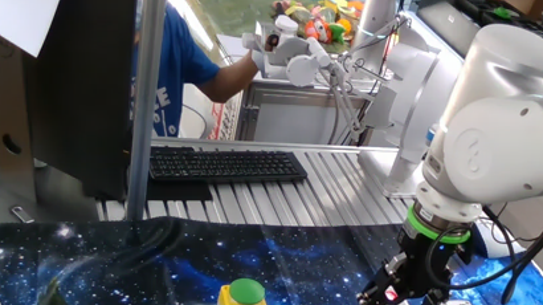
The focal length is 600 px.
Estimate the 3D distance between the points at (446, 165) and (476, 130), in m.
0.051
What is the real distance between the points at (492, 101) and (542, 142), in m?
0.069
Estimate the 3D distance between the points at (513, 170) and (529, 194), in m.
0.028
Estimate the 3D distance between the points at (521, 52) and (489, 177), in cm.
16.7
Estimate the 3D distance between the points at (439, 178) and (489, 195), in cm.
19.0
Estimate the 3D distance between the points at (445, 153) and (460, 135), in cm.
2.7
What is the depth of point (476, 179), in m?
0.551
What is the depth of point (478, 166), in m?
0.546
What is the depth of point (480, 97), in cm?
66.3
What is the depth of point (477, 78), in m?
0.663
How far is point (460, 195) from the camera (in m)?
0.734
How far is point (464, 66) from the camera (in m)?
0.688
